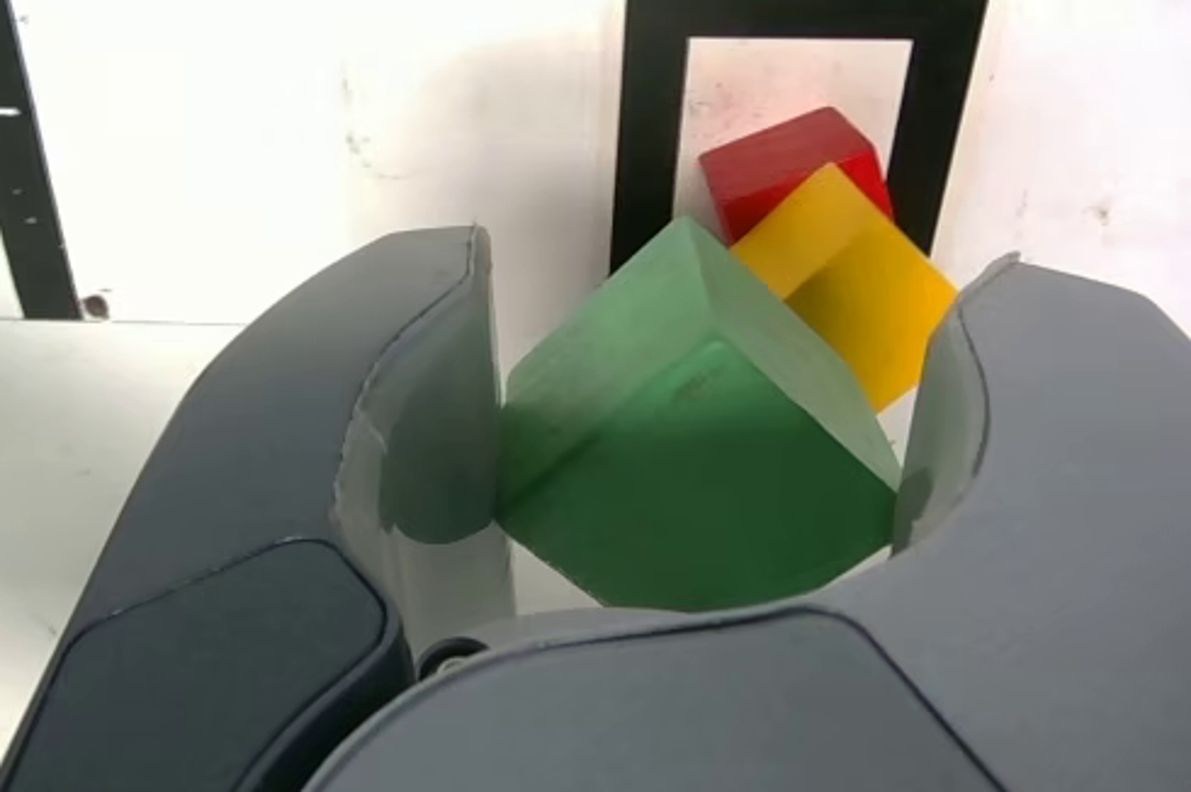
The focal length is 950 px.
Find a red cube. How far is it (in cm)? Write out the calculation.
Position in the image: (752, 171)
Edges: (716, 204), (876, 155)
Apparent span = sqrt((876 - 716)^2 + (204 - 155)^2) = 167 px
True span ≈ 4.0 cm
Distance from the camera = focal length * true span / apparent span = 950 * 4.0 / 167 = 22.8 cm
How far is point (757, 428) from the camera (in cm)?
11.4
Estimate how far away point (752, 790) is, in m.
0.05
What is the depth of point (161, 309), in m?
0.30
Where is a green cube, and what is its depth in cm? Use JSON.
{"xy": [698, 462], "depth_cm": 11.7}
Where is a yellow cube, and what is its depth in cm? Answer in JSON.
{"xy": [827, 251], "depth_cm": 20.3}
